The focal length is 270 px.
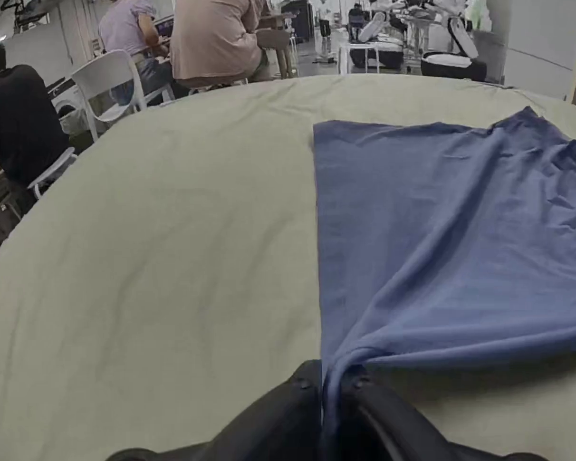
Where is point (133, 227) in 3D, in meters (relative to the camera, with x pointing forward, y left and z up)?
(0.344, 0.217, 0.007)

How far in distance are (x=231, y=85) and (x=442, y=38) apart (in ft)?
9.31

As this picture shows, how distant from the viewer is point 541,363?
0.420 feet

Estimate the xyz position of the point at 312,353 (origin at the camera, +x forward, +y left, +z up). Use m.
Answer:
(0.181, -0.016, -0.089)

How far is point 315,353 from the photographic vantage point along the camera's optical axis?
0.18m

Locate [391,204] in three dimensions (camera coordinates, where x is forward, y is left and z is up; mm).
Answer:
(280, -113, 30)

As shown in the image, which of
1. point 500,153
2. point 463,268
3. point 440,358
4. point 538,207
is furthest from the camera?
point 500,153

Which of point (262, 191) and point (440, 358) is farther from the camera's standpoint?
point (262, 191)

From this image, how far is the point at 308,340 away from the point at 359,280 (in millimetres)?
68

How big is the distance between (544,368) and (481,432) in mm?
79

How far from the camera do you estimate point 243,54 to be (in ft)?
3.60

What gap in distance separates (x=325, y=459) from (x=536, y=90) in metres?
3.66

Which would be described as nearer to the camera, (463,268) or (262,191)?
(463,268)

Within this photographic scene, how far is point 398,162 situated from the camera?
0.34 meters

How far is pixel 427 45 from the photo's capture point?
102.82 inches

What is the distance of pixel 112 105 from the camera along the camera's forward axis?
4.213 ft

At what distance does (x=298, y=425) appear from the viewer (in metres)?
0.07

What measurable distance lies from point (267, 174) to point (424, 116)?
35.2 centimetres

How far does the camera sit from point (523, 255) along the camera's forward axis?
197mm

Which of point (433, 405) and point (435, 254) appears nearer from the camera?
point (433, 405)

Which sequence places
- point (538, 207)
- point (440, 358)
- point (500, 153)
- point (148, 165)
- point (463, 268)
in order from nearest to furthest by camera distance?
point (440, 358) → point (463, 268) → point (538, 207) → point (500, 153) → point (148, 165)

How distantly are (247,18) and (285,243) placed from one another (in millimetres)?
1334

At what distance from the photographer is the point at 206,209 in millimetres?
337
